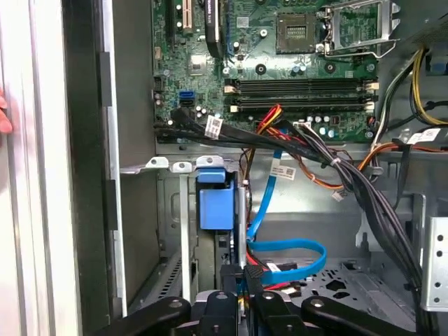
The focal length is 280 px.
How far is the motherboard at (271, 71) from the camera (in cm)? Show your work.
Actual size ≈ 24.4 cm
Edge pixels: (154, 71), (376, 71)
Size in the image = 376 - 154 = 222 px
Depth = focal length × actual size / size in the image = 280 × 24.4 / 222 = 30.8 cm
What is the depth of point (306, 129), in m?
0.272
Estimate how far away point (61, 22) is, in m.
0.159
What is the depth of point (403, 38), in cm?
26.2
